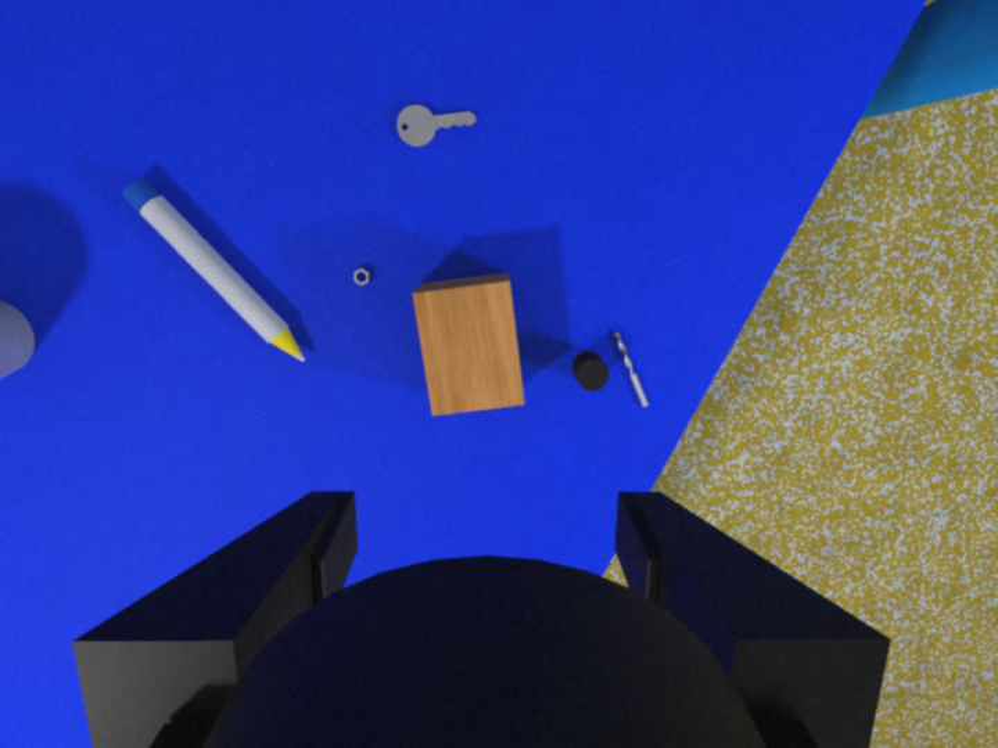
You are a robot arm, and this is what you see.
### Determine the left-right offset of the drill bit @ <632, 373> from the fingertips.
right: 10 centimeters

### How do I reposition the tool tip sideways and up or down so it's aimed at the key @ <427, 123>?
left: 4 centimeters, up: 12 centimeters

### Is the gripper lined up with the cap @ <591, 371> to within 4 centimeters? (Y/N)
N

